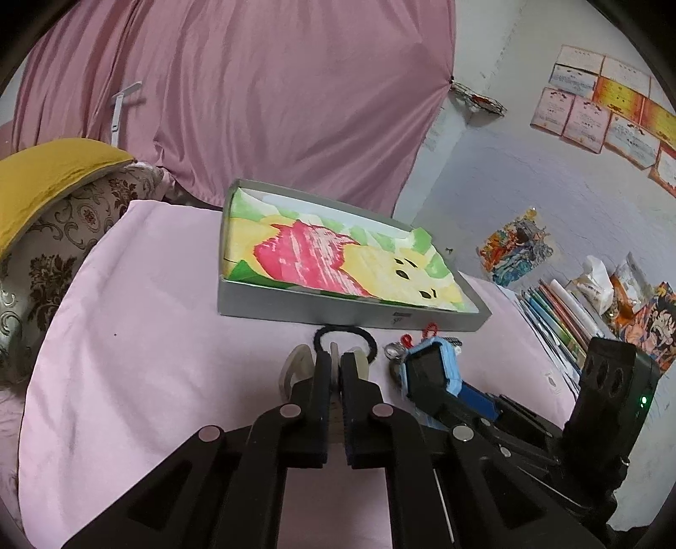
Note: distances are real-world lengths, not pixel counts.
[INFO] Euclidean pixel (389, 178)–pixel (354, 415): 138.3 centimetres
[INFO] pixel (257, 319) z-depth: 20.4 centimetres
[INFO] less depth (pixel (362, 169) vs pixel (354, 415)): Pixel (354, 415)
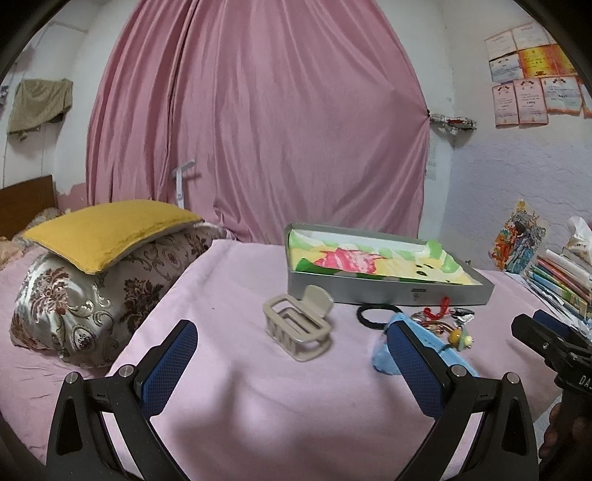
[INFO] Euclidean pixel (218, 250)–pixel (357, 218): 111.4 centimetres
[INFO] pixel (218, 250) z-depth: 37.0 centimetres
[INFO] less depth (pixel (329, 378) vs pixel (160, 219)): Pixel (329, 378)
